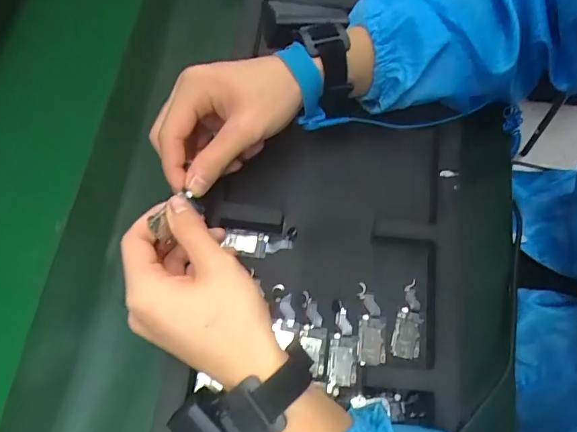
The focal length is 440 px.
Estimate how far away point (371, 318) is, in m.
0.357
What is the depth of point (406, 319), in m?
0.358
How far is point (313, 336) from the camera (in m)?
0.352
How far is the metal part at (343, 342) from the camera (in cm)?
35.4
